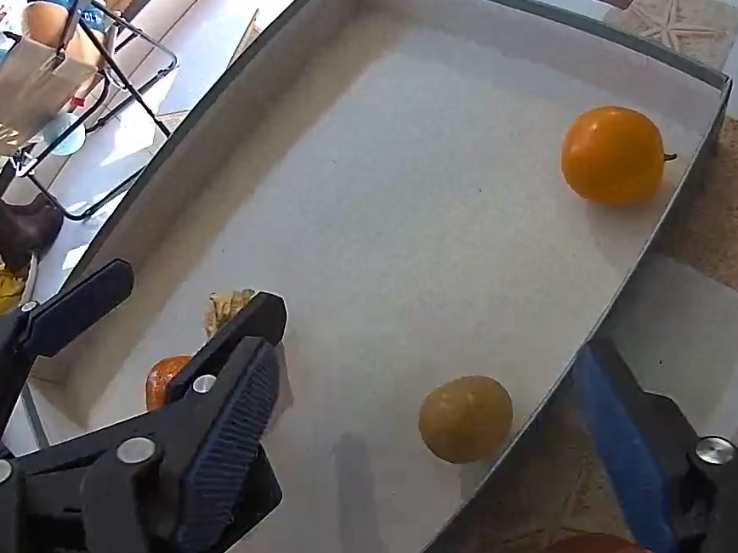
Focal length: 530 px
[INFO] the tan round fruit depth estimate: 142 millimeters
[INFO] object width the tan round fruit: 28 millimeters
[INFO] 3D dist the orange @ (612, 155) to the tan round fruit @ (466, 419): 92 millimeters
